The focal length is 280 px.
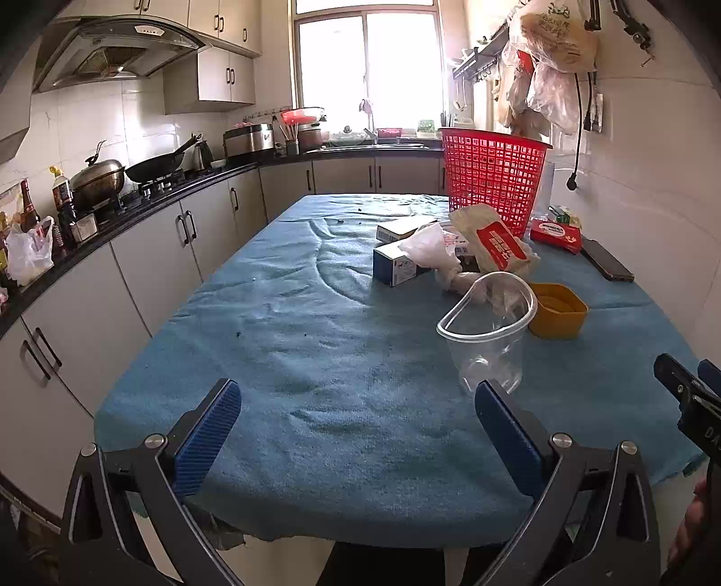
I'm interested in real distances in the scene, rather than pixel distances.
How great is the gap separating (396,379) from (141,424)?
0.210 m

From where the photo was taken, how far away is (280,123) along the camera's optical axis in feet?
5.558

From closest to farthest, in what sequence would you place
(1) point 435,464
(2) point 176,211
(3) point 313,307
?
(1) point 435,464 → (3) point 313,307 → (2) point 176,211

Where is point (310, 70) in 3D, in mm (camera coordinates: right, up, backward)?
(-376, 1796, -1591)

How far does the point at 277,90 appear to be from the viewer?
1626 millimetres

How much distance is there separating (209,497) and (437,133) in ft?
7.268

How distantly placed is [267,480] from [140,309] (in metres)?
0.933

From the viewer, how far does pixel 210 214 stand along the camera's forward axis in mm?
1114

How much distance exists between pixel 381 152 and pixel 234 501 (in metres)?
1.603

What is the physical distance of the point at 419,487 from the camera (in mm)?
128

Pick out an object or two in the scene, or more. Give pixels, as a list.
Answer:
- clear plastic cup (489, 336)

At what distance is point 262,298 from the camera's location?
0.298 metres

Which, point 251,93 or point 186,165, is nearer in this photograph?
point 186,165

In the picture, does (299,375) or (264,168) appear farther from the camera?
(264,168)

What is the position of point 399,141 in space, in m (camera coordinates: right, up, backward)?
(0.291, 1.139, -1.740)

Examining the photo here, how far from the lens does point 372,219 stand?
51.8cm

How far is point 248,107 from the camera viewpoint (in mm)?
1699

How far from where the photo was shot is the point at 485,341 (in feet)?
0.497
